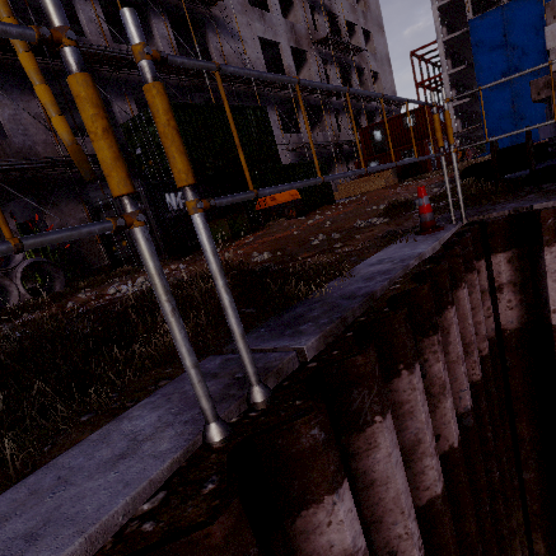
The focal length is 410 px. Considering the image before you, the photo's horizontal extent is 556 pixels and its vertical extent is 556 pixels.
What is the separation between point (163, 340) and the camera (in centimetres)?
277

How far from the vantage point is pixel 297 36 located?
110ft

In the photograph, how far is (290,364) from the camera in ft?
6.44

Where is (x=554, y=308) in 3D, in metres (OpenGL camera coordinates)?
(2.91, -0.33, -4.01)

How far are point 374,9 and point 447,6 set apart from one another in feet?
50.7

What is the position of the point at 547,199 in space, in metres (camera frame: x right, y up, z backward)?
(3.00, 0.86, -4.37)

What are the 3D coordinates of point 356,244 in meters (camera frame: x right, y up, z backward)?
(1.05, 0.41, -5.31)

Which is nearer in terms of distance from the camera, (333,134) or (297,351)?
(297,351)

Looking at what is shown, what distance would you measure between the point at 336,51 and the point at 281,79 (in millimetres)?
41254

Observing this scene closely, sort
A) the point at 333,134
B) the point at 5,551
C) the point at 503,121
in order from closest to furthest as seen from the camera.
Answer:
the point at 5,551
the point at 333,134
the point at 503,121

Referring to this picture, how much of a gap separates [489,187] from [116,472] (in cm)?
579

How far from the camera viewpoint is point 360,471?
182 centimetres

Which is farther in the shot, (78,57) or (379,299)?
(379,299)

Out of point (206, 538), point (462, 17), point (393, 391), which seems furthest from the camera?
point (462, 17)

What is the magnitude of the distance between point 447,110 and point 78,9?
20414mm

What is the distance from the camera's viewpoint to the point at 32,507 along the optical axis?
1323 mm

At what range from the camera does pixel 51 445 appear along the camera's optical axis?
188 centimetres

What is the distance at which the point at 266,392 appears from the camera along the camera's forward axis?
5.39 ft

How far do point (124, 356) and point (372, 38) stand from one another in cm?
5251

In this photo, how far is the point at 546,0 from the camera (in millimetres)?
47010

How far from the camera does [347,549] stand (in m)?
1.46

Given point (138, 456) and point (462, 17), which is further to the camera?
point (462, 17)

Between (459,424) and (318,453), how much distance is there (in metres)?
2.26
